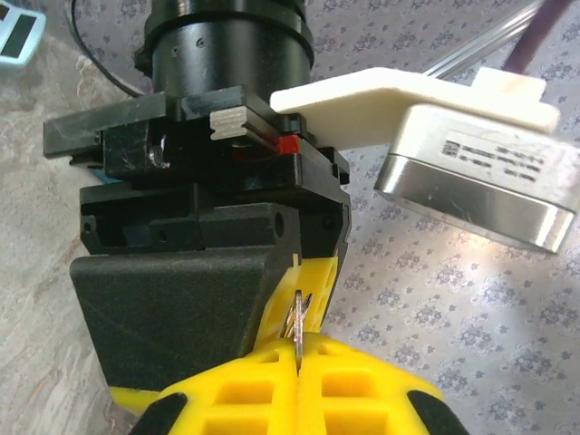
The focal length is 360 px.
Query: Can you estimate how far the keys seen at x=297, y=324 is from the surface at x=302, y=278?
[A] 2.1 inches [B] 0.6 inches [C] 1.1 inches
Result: A
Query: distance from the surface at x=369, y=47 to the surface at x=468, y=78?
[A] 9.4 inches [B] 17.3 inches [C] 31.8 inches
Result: A
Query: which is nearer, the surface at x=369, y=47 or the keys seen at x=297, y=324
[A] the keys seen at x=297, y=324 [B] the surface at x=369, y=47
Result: A
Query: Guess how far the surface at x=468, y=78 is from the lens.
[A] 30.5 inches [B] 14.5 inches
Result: A
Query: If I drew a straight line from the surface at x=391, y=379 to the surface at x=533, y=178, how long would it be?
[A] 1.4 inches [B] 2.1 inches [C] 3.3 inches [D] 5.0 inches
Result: B
